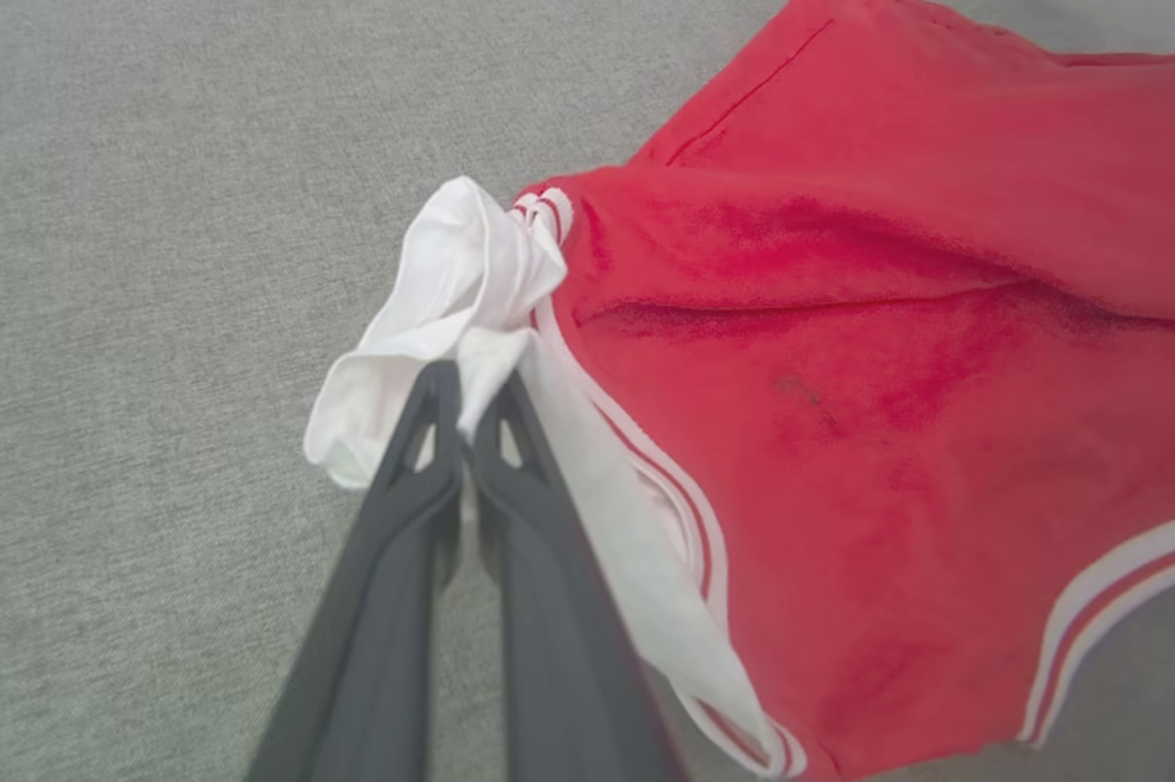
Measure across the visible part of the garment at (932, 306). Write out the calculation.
True size ≈ 24.1 cm
Endpoints: (750, 42), (1137, 605)
Size in the image = √((1137 - 750)² + (605 - 42)²) = 683 px
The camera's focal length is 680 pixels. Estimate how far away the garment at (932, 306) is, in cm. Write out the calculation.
Distance from the camera = focal length × true size / size in the image = 680 × 24.1 / 683 = 24.0 cm
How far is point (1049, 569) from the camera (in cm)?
18.3
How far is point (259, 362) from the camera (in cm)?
19.4
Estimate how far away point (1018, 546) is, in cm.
18.5
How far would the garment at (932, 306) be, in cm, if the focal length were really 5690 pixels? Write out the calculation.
Distance from the camera = focal length × true size / size in the image = 5690 × 24.1 / 683 = 200.8 cm
